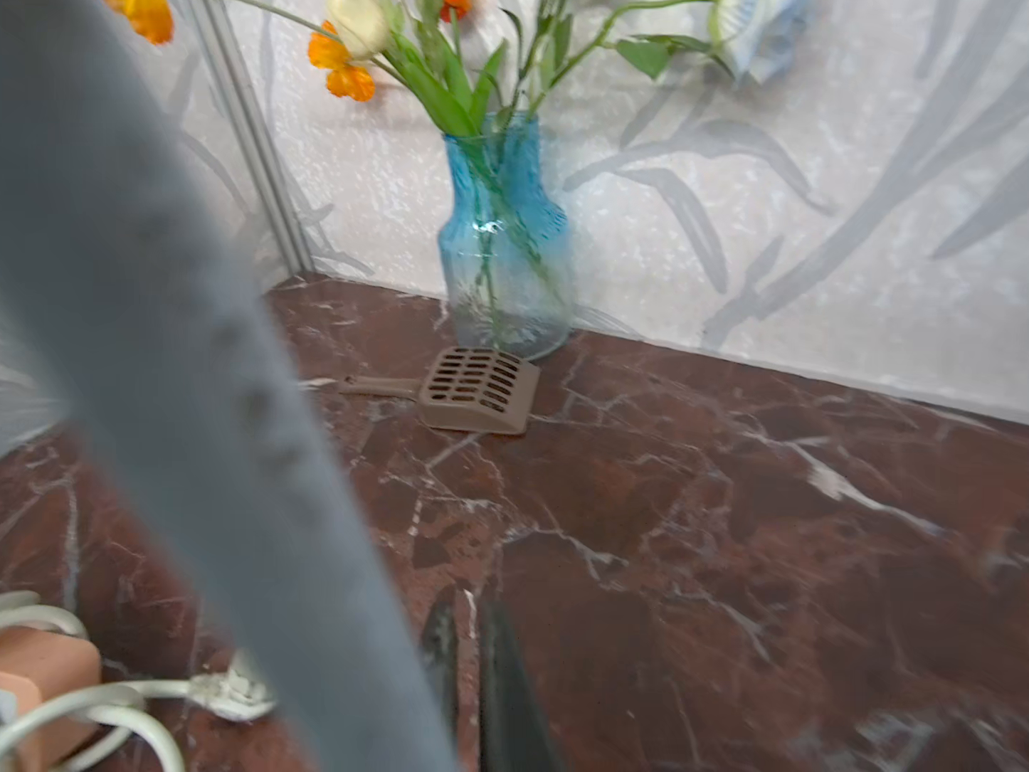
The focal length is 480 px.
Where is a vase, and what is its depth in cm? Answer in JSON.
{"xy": [506, 230], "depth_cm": 42.3}
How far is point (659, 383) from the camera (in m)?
0.411
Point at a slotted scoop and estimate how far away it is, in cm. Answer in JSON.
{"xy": [473, 393], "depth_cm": 40.6}
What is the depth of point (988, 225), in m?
0.317
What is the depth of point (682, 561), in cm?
29.0
